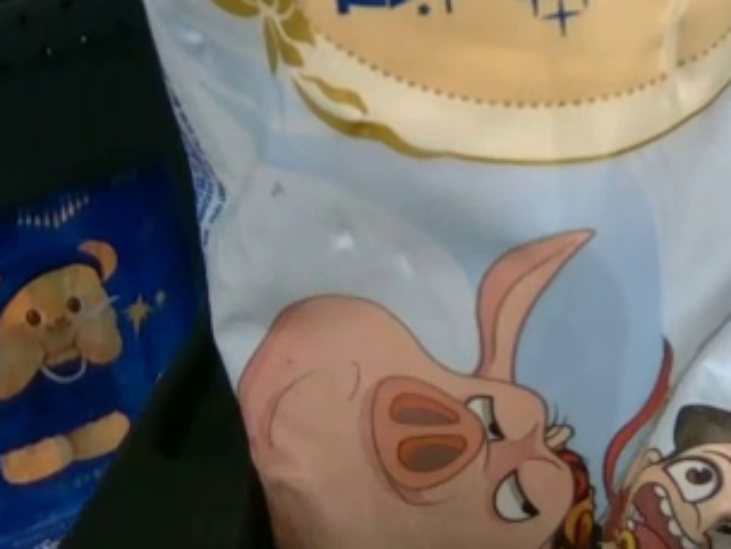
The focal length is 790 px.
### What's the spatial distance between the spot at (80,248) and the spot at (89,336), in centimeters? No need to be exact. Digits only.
5

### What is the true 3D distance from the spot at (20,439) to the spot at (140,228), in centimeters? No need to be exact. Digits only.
9

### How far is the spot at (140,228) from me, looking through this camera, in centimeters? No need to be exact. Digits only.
34

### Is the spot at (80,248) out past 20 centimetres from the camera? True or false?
true

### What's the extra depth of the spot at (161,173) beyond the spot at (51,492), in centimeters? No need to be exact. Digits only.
7

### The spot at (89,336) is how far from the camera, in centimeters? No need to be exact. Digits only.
31

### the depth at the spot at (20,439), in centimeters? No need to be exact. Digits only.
29

